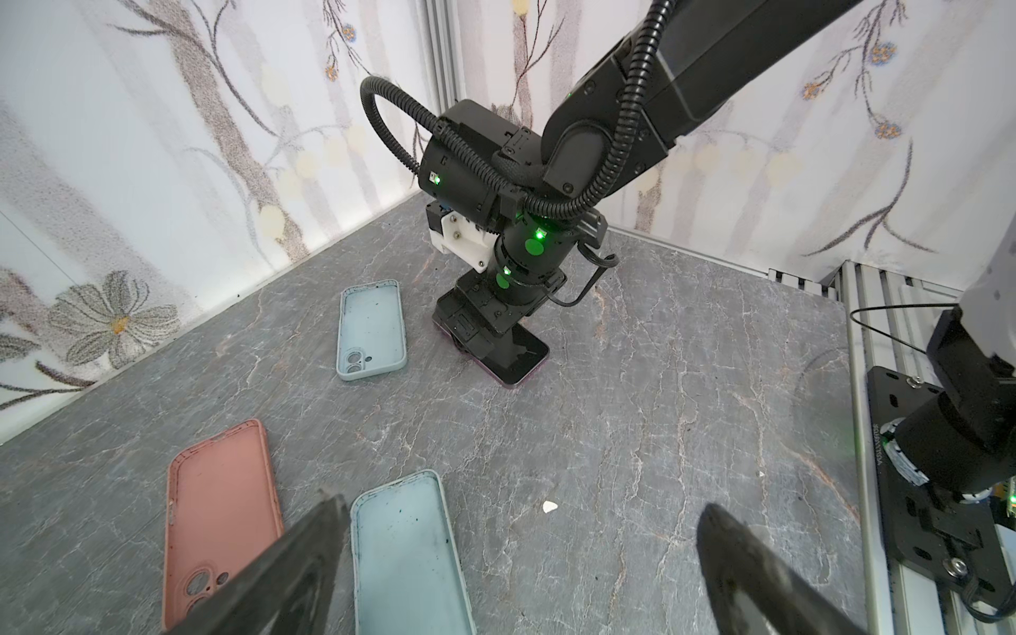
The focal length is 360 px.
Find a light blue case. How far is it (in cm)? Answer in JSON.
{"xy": [372, 327], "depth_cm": 44.3}
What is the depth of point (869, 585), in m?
0.27
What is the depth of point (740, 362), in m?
0.41
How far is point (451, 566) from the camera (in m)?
0.27
